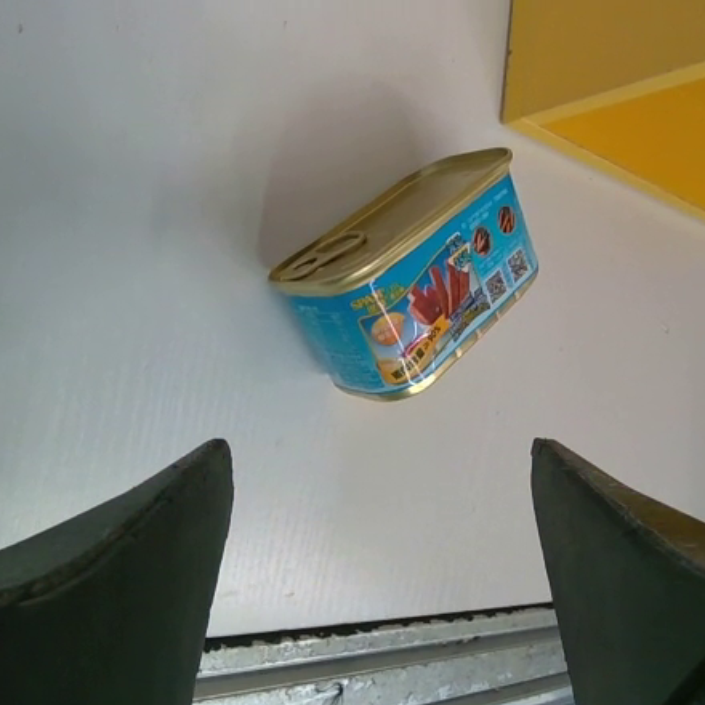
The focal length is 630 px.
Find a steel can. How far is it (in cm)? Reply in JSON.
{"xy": [401, 287], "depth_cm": 20.1}
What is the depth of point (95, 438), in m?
0.20
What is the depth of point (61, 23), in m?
0.18
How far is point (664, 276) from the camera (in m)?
0.41
